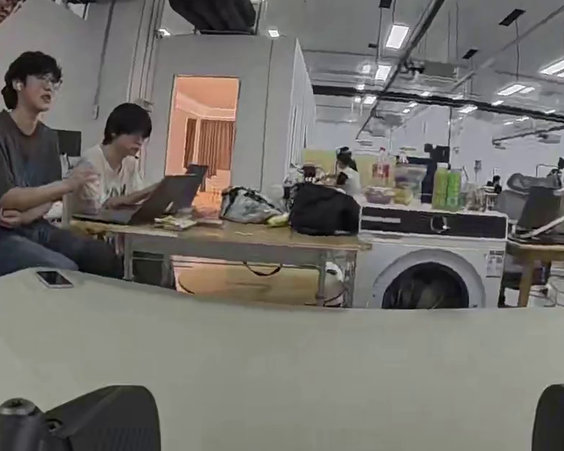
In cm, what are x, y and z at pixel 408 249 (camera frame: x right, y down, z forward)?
(46.2, 9.1, 146.2)

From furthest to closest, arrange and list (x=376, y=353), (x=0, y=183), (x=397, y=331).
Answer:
(x=0, y=183), (x=397, y=331), (x=376, y=353)

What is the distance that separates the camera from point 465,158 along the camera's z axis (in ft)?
25.64

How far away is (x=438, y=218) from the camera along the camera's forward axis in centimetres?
144.3

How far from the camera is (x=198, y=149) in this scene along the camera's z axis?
6.54m

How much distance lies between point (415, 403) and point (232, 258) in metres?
0.88

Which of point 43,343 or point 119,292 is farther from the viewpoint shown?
point 119,292

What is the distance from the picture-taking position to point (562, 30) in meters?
6.11

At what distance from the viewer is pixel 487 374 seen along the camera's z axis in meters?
0.73

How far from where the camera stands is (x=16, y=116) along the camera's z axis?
1437 millimetres

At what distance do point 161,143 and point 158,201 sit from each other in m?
5.38

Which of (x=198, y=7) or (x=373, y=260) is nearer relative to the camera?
(x=373, y=260)

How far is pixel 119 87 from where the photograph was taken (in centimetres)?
574.6

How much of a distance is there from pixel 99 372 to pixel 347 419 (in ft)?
1.41

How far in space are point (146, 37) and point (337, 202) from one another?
5.75 metres

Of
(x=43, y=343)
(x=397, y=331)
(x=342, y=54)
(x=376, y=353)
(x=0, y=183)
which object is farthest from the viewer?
(x=342, y=54)

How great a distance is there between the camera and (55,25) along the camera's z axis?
4.81 meters

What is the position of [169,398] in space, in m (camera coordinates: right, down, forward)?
(-0.187, 0.279, 0.622)

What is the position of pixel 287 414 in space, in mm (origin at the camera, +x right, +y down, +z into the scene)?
(2, 296, 607)

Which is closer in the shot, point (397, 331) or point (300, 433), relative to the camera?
point (300, 433)

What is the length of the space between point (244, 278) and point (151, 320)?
0.94 meters

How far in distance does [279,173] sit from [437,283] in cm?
502.0

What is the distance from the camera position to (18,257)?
4.309 ft
